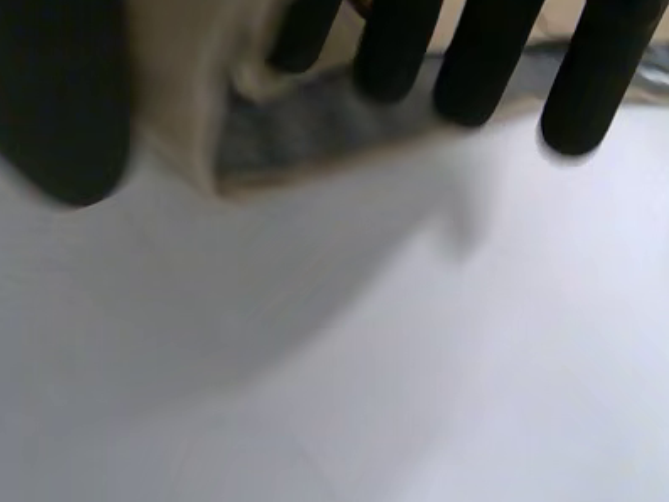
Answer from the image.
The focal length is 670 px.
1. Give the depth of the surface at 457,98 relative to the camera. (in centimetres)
I'd estimate 14.4 cm.
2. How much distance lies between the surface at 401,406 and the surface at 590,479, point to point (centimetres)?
Estimated: 5.8 cm.
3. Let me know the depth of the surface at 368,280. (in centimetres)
About 16.0 cm from the camera.
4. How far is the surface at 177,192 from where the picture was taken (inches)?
5.6 in from the camera.
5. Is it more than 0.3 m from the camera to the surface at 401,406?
no
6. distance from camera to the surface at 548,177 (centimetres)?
21.2 cm or so.
